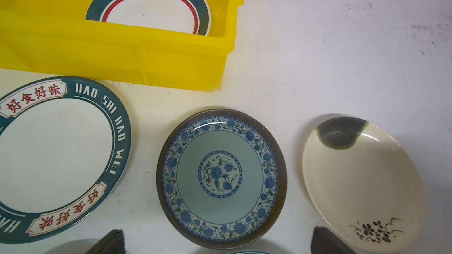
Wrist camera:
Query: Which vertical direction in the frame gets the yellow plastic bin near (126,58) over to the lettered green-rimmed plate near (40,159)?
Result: down
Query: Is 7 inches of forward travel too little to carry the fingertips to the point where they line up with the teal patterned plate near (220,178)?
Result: no
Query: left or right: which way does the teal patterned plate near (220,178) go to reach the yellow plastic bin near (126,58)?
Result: left
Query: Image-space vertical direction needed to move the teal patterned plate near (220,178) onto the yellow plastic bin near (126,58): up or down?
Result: up
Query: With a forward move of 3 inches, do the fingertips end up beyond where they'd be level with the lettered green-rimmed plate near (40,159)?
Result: no
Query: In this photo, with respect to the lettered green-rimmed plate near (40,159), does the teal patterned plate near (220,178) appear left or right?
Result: right
